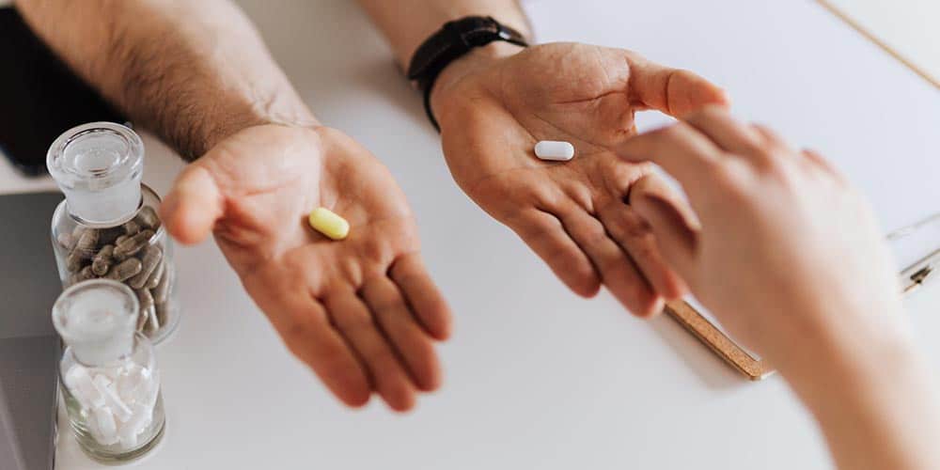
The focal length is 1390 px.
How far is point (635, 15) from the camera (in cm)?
80.6
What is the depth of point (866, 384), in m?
0.508
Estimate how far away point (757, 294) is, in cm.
51.4
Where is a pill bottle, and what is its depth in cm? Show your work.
Location: (112, 220)
Opposite edges: (74, 128), (159, 342)
Size in pixels = √((159 − 74)² + (342 − 128)²) = 230 px
Actual size ≈ 9.6 cm
Distance = focal length × actual size / size in pixels = 1390 × 9.6 / 230 = 58.0 cm
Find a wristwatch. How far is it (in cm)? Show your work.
Location: (455, 50)
Opposite edges: (412, 80), (496, 21)
Size in pixels = √((496 − 412)² + (80 − 21)²) = 103 px
Actual size ≈ 5.6 cm
Distance = focal length × actual size / size in pixels = 1390 × 5.6 / 103 = 75.6 cm
